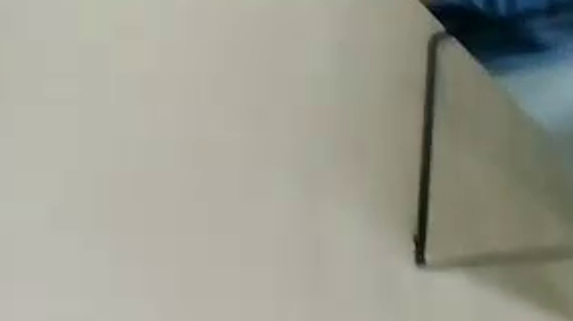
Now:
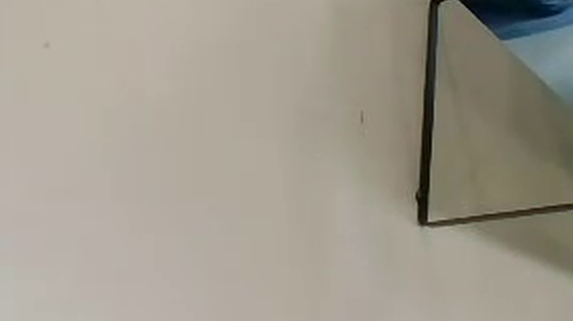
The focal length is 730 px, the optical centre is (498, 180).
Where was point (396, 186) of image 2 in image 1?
[395, 223]
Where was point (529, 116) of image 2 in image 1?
[522, 158]
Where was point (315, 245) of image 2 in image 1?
[316, 284]
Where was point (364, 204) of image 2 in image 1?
[363, 245]
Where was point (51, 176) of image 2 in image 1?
[60, 209]
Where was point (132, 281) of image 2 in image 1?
[137, 317]
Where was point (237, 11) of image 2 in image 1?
[245, 47]
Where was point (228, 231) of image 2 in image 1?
[233, 269]
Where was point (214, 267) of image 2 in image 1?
[218, 305]
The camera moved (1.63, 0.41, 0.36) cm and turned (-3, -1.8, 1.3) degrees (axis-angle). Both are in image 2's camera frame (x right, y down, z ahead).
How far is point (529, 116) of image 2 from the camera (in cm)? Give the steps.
Same point in image 1: (522, 158)
Lens distortion: small
Without the rotation = (522, 158) rotated by (3, 1.8, -1.3) degrees = (544, 119)
Shift in x = 544 - 529 = 15 px
Pixels from centre = 544 - 498 = 46 px
Depth = (focal length × move right - pixels from centre × move ahead) / shift = (730 × 1.63 - 46 × 0.36) / 15 = (1189.9 - 16.56) / 15 = 1173.34 / 15 = 78.2 cm
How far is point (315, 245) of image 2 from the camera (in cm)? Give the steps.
Same point in image 1: (316, 284)
Lens distortion: small
Without the rotation = (316, 284) rotated by (3, 1.8, -1.3) degrees = (343, 248)
Shift in x = 343 - 315 = 28 px
Pixels from centre = 343 - 498 = -155 px
Depth = (focal length × move right - pixels from centre × move ahead) / shift = (730 × 1.63 - (-155) × 0.36) / 28 = (1189.9 - (-55.8)) / 28 = 1245.7 / 28 = 44.5 cm
